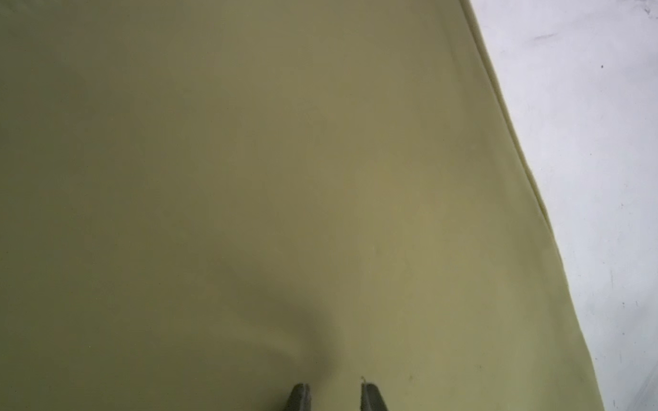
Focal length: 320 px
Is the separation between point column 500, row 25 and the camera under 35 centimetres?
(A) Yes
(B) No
A
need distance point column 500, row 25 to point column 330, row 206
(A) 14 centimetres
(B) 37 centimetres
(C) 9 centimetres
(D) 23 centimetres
A
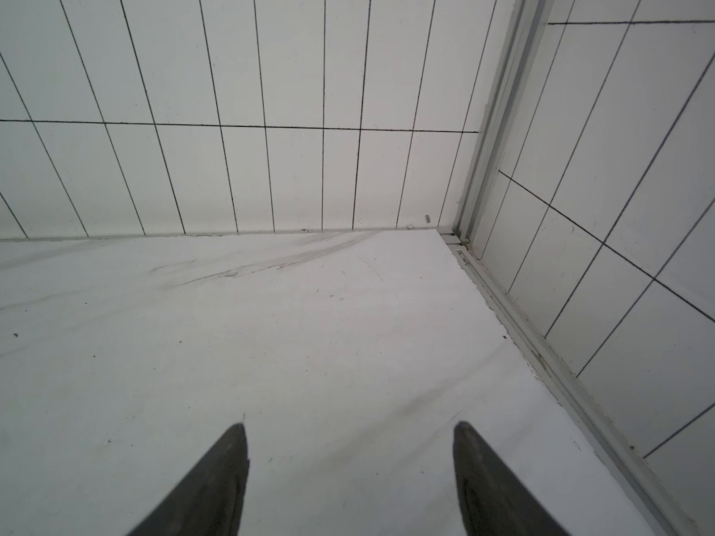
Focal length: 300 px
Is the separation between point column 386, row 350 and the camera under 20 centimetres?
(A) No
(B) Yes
A
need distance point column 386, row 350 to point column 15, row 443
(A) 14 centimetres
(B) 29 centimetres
B
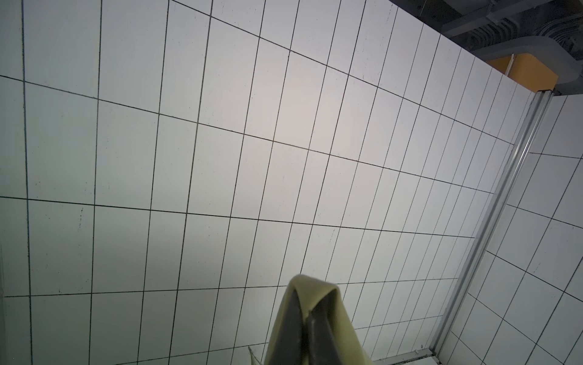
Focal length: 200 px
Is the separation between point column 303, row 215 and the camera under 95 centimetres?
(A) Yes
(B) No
A
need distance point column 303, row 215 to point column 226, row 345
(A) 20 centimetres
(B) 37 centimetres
B
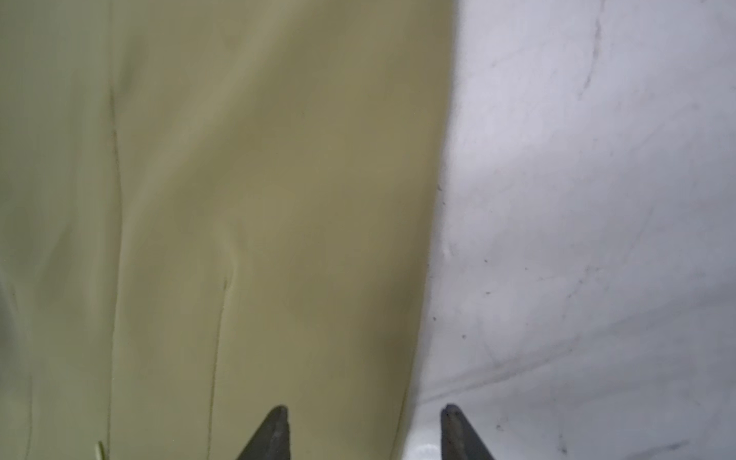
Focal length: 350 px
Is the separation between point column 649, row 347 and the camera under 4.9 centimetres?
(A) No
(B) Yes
A
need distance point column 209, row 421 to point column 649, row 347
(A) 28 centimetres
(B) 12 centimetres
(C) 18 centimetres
C
